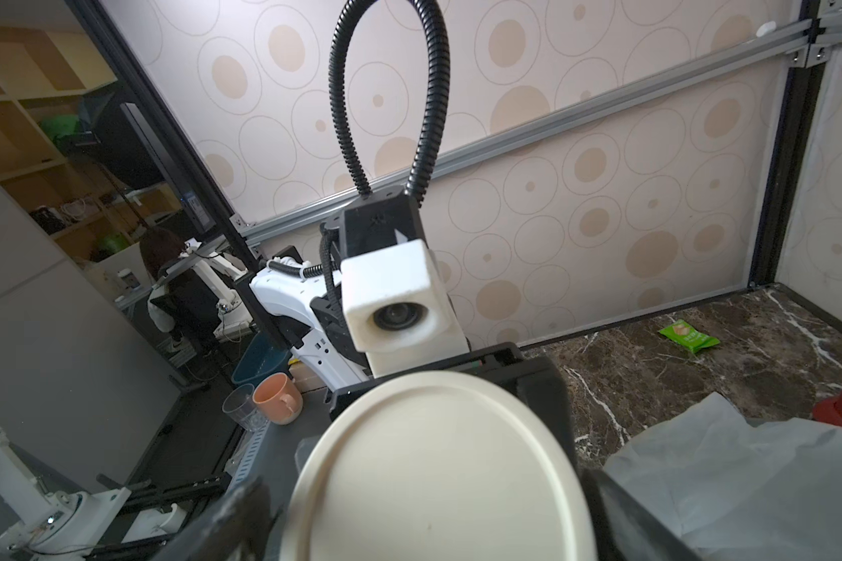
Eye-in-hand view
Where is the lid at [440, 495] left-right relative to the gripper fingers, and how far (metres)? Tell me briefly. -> It's 0.003m right.
